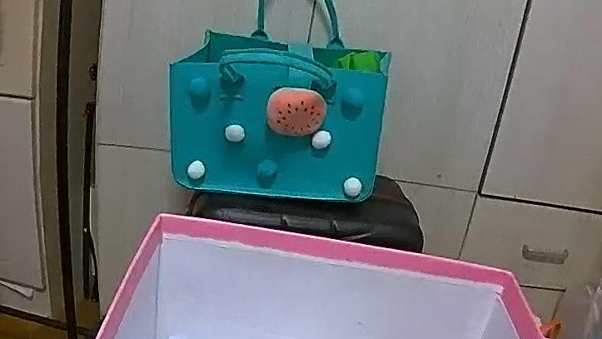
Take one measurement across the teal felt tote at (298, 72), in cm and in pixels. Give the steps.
Actual size ≈ 29.3 cm
Endpoints: (170, 64), (387, 79)
Apparent size = √((387 - 170)² + (79 - 64)²) = 218 px
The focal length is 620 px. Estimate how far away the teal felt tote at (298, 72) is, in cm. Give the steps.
Distance = focal length × actual size / apparent size = 620 × 29.3 / 218 = 83.3 cm
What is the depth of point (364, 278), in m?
0.34
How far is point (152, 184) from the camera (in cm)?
106.3
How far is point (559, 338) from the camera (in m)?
1.24
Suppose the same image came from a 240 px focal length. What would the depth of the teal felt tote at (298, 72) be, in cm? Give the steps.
Distance = focal length × actual size / apparent size = 240 × 29.3 / 218 = 32.3 cm
